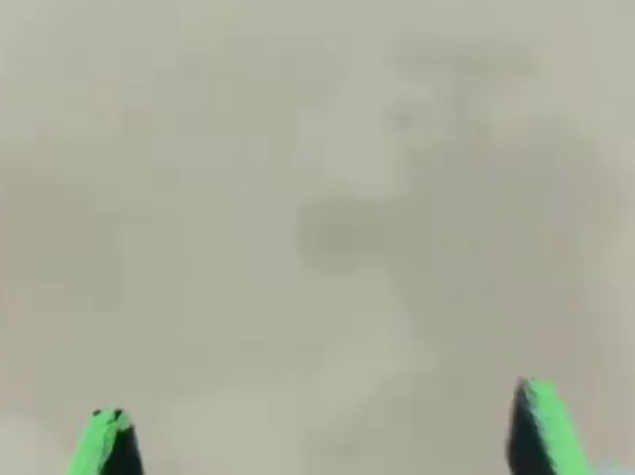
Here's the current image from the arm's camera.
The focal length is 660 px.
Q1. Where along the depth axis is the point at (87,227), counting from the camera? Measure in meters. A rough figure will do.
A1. 0.46 meters

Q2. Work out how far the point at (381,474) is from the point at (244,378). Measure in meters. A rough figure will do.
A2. 0.12 meters

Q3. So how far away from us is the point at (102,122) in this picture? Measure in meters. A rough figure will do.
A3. 0.46 meters

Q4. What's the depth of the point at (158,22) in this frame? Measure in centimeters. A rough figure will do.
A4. 45 centimeters

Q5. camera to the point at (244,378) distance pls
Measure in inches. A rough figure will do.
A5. 18 inches

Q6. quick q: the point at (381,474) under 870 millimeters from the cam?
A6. yep

